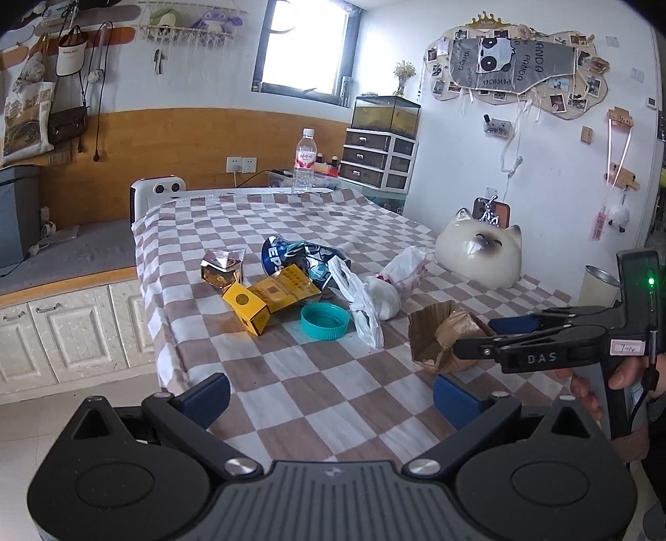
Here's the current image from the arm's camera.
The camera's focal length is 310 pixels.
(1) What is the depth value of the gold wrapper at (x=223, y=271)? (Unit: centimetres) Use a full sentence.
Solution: The camera sees the gold wrapper at (x=223, y=271) at a depth of 35.7 cm.
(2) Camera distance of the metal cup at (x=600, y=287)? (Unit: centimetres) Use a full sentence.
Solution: In this image, the depth of the metal cup at (x=600, y=287) is roughly 36.6 cm.
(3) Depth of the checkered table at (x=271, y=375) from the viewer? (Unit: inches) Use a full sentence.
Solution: From where the picture was taken, the checkered table at (x=271, y=375) is about 9.7 in away.
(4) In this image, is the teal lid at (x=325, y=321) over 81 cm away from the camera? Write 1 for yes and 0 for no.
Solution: 0
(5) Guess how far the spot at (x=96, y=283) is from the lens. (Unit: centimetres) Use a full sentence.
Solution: The camera is separated from the spot at (x=96, y=283) by 81.3 cm.
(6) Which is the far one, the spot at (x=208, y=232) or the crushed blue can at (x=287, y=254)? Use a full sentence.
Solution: Between the spot at (x=208, y=232) and the crushed blue can at (x=287, y=254), the one lying at greater depth is the spot at (x=208, y=232).
